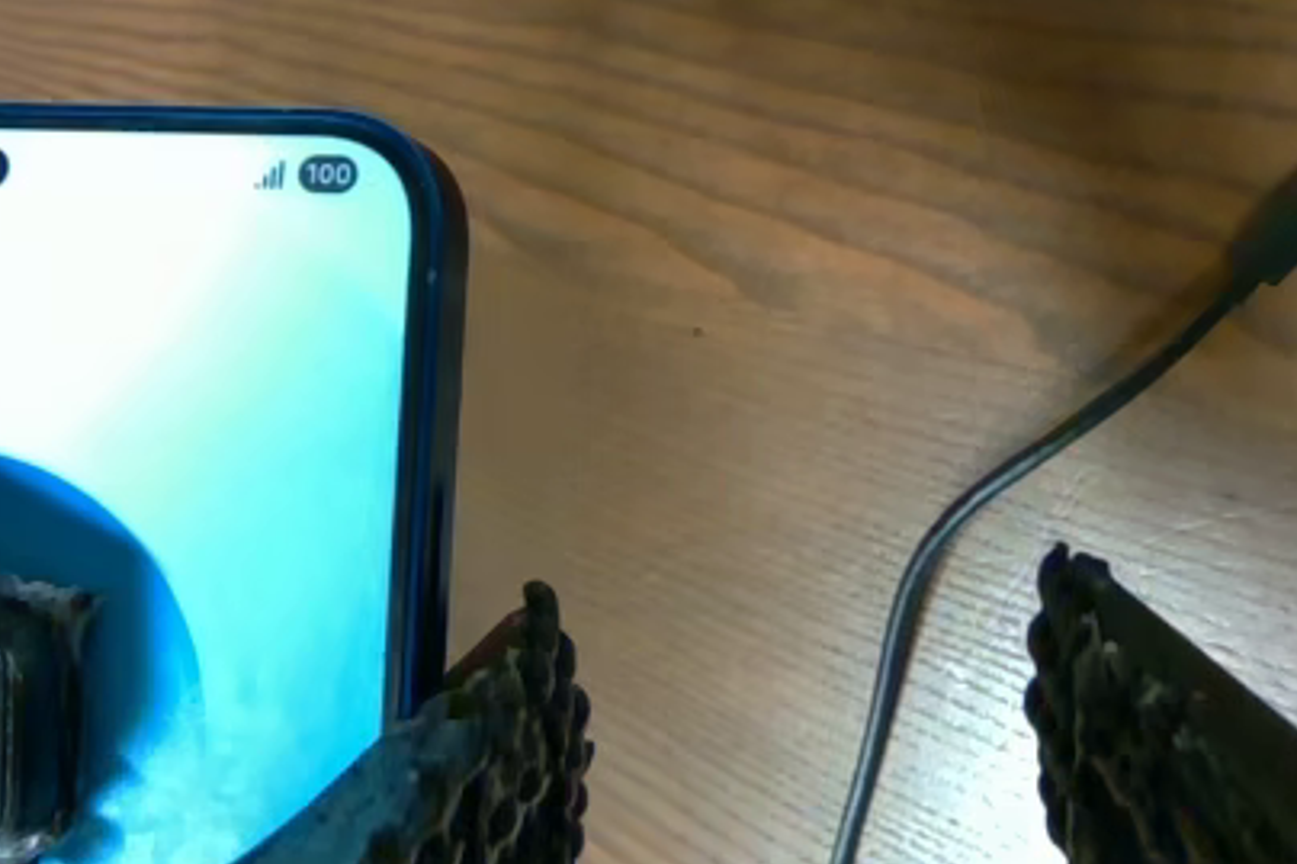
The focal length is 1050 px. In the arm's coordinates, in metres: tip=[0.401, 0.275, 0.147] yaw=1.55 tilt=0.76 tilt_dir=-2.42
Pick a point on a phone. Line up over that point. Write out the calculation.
Phone: at (65, 435)
Going straight down, the gripper lands at: (1150, 527)
Error right in the picture ≈ -0.040 m
Error up in the picture ≈ 0.023 m
Picture right, in the arm's axes = (cos(yaw), sin(yaw)) = (cos(1.55), sin(1.55)) = (0.021, 1.000)
Picture up, in the arm's axes = (-sin(yaw), cos(yaw)) = (-1.000, 0.021)
Move = error right * picture right + error up * picture up = -0.040 * (0.021, 1.000) + 0.023 * (-1.000, 0.021) = (-0.024, -0.040) m
Target = tip + move = (0.401, 0.275) + (-0.024, -0.040) = (0.377, 0.235) m
Length of the move = sqrt((-0.024)^2 + (-0.040)^2) = 0.047 m
Lined up before the move (within 0.02 m)? 0.047 >= 0.02, so no
